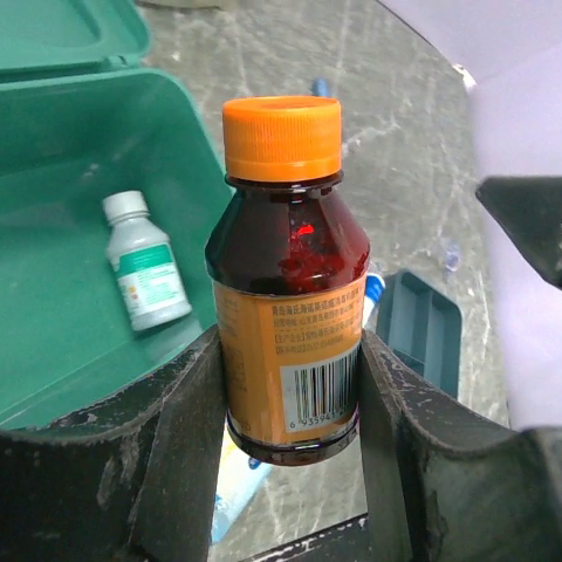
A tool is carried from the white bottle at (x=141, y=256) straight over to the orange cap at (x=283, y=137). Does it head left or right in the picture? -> right
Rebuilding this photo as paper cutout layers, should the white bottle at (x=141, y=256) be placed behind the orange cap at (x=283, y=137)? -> yes
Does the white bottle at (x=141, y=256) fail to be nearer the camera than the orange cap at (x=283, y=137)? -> yes
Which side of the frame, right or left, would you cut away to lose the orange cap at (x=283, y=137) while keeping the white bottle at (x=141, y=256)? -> right
